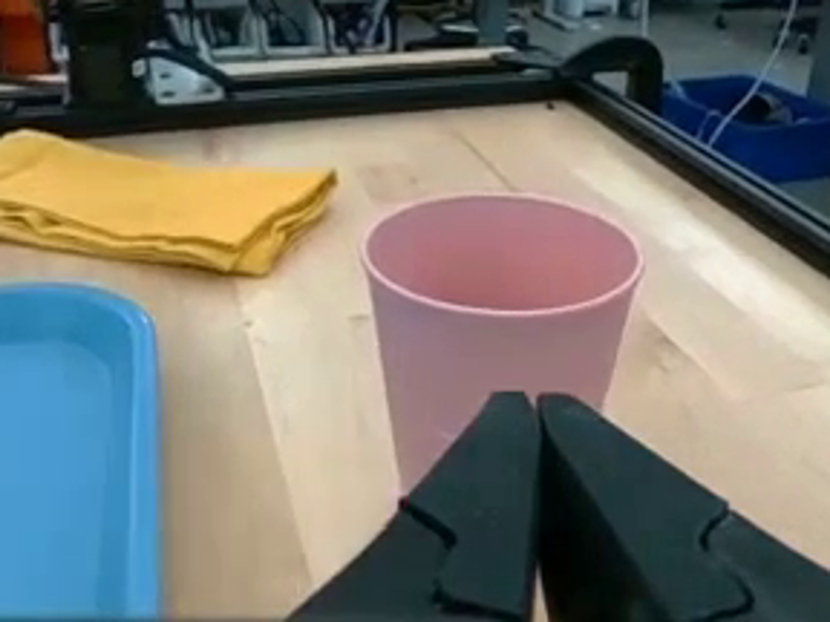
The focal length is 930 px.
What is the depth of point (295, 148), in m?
0.667
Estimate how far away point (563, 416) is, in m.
0.094
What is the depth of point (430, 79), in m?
0.762
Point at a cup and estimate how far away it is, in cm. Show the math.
Location: (500, 323)
Edge pixels: (379, 354), (629, 314)
Apparent span = √((629 - 379)² + (354 - 314)²) = 253 px
Actual span ≈ 7.2 cm
Depth = focal length × actual span / apparent span = 930 × 7.2 / 253 = 26.5 cm
